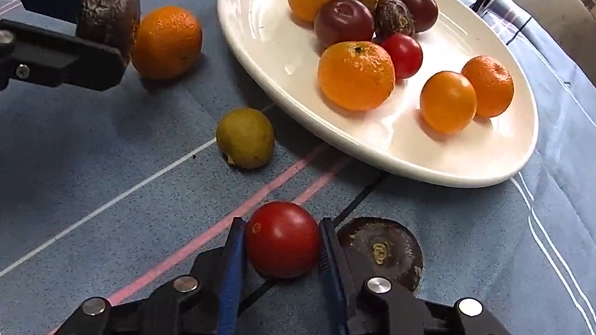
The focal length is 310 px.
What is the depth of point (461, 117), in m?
0.157
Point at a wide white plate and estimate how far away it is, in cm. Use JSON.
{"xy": [271, 47], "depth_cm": 19.3}
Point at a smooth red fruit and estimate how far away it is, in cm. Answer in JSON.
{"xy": [404, 49], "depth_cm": 18.2}
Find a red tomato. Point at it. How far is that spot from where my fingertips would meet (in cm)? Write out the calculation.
Where the fingertips would meet: at (286, 234), depth ~ 12.9 cm
Red tomato: at (282, 236), depth ~ 10.8 cm
Ahead = object depth - fingertip depth = 10.8 - 12.9 = -2.1 cm
Right of the fingertips ~ -0.1 cm
Down from the fingertips ~ -0.5 cm
Total distance = sqrt(ahead**2 + right**2 + down**2) = sqrt((-2.1)**2 + (-0.1)**2 + (-0.5)**2) = 2.2 cm
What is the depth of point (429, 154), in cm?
16.6
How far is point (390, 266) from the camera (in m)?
0.114
